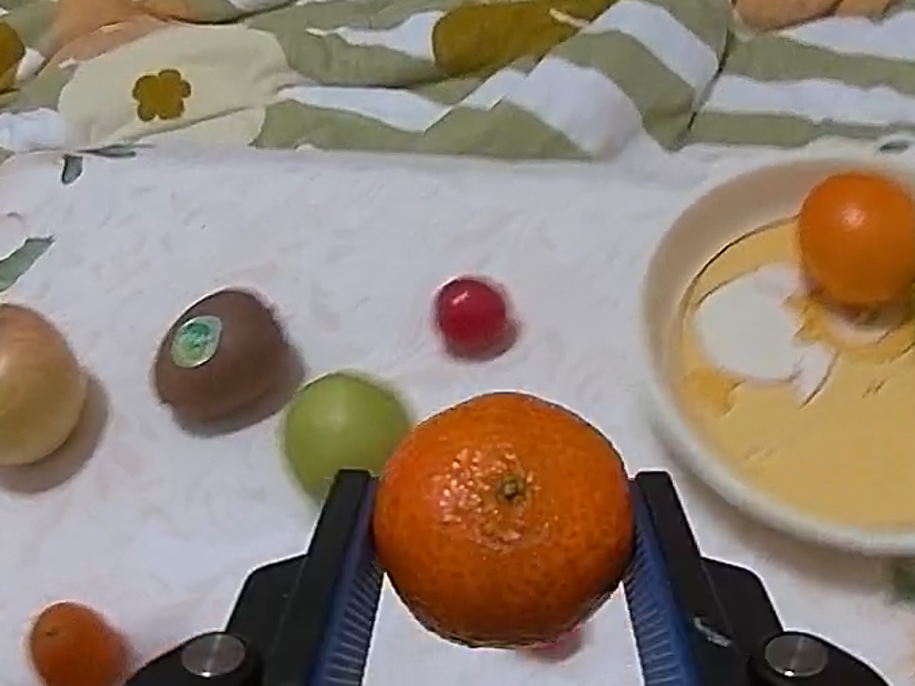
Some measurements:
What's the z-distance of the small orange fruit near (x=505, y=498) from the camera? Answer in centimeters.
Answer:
About 10 cm
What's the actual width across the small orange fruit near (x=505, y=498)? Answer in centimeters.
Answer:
About 3 cm
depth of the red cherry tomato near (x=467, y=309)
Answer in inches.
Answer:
About 14 in
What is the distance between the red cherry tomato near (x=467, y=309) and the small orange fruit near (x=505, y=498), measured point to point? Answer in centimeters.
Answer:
About 24 cm
